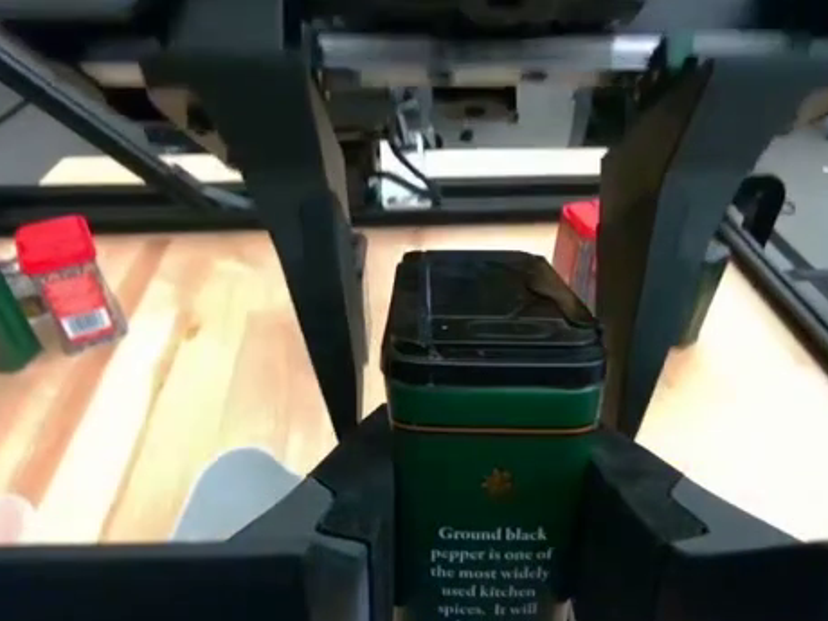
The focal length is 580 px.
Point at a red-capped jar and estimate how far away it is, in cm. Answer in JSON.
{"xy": [53, 242], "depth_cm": 40.9}
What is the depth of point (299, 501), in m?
0.068
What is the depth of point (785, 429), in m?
0.391
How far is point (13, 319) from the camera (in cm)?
40.9
